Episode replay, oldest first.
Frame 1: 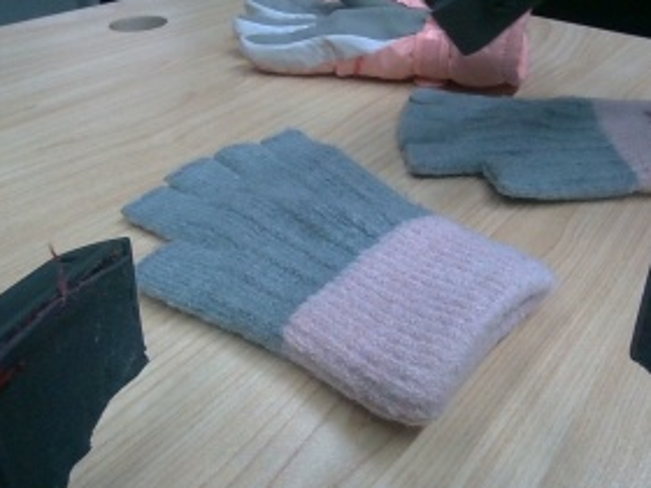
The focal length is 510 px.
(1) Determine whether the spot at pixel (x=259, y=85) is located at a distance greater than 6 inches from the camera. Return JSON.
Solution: {"answer": true}
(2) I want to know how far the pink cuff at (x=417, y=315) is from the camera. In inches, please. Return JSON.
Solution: {"answer_in": 5.7}
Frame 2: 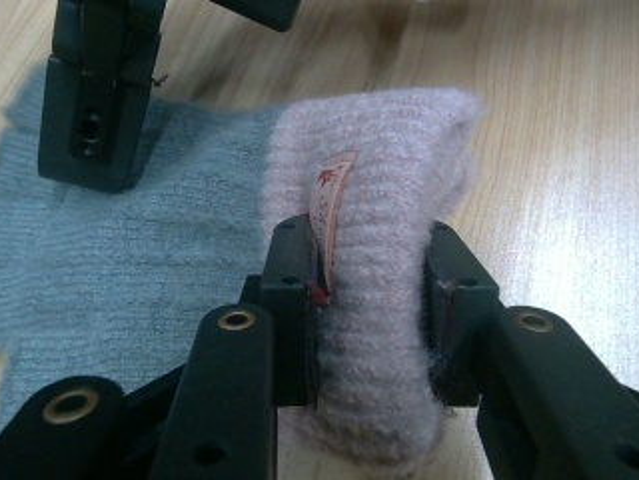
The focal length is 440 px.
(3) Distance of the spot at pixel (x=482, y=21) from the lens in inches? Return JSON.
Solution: {"answer_in": 6.4}
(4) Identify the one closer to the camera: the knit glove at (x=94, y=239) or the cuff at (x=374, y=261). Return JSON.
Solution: {"answer": "cuff"}
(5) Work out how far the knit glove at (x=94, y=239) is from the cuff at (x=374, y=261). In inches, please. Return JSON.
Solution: {"answer_in": 3.3}
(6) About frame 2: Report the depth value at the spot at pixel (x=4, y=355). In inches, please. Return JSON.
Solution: {"answer_in": 4.5}
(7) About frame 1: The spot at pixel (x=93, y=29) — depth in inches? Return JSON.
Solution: {"answer_in": 17.2}
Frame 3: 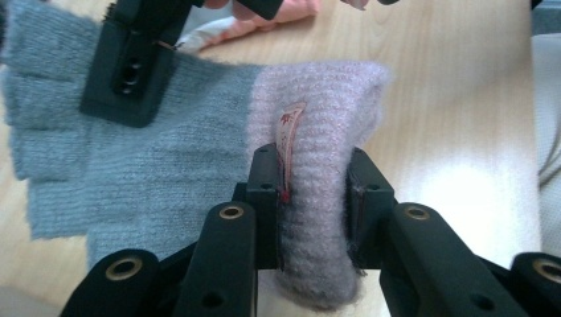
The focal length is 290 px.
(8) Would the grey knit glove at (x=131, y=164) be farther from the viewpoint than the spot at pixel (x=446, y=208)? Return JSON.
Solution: {"answer": false}
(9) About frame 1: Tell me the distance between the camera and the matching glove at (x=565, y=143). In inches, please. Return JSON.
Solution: {"answer_in": 9.7}
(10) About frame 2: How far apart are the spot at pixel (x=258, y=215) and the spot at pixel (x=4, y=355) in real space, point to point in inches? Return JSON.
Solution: {"answer_in": 3.0}
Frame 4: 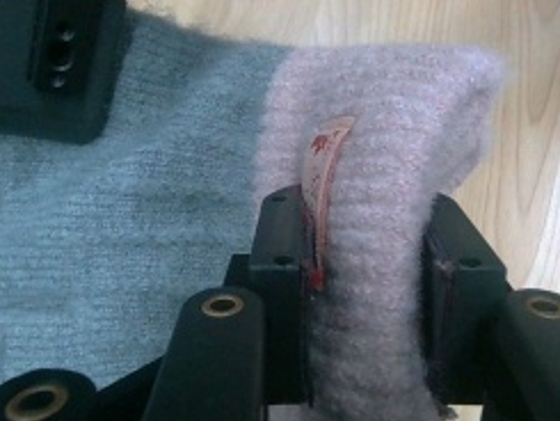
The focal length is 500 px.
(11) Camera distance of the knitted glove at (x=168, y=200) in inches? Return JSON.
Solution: {"answer_in": 5.0}
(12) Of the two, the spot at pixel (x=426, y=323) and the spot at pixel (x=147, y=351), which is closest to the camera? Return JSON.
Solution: {"answer": "spot at pixel (x=426, y=323)"}
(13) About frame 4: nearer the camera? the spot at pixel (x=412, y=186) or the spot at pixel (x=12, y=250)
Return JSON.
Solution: {"answer": "spot at pixel (x=412, y=186)"}
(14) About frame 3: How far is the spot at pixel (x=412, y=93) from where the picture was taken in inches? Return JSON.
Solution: {"answer_in": 9.6}
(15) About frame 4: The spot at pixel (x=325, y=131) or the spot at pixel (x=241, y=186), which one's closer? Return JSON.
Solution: {"answer": "spot at pixel (x=325, y=131)"}
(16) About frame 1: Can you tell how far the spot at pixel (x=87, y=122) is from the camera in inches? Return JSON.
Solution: {"answer_in": 11.6}
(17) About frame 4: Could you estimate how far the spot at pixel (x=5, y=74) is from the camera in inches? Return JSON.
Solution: {"answer_in": 3.6}
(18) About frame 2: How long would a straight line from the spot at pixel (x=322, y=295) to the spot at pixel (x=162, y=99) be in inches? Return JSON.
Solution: {"answer_in": 4.8}
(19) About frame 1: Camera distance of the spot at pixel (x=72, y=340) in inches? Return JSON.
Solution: {"answer_in": 2.7}
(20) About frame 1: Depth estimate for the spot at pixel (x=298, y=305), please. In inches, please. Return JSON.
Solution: {"answer_in": 6.2}
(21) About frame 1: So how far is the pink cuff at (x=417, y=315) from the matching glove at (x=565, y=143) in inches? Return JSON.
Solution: {"answer_in": 6.1}
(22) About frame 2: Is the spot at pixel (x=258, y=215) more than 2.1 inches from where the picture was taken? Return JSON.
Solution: {"answer": true}
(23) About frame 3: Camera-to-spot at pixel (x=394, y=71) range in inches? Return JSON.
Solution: {"answer_in": 10.1}
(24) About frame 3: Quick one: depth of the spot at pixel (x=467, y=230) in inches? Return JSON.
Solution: {"answer_in": 7.7}
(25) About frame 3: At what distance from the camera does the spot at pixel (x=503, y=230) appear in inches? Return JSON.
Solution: {"answer_in": 7.5}
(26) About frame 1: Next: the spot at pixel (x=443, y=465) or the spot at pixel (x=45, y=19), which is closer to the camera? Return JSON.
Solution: {"answer": "spot at pixel (x=443, y=465)"}
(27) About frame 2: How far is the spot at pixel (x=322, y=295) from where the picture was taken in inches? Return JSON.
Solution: {"answer_in": 3.5}
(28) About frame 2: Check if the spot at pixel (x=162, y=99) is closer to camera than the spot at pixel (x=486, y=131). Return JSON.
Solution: {"answer": false}
